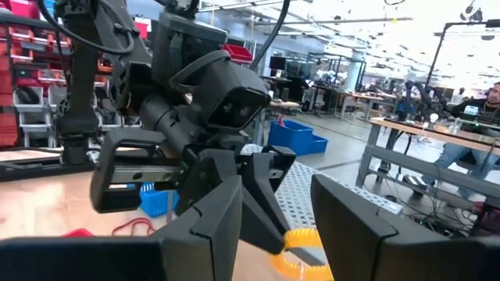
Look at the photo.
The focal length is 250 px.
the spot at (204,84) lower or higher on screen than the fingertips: higher
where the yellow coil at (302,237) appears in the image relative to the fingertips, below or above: below
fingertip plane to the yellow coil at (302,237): 3 cm
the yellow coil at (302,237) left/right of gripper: right
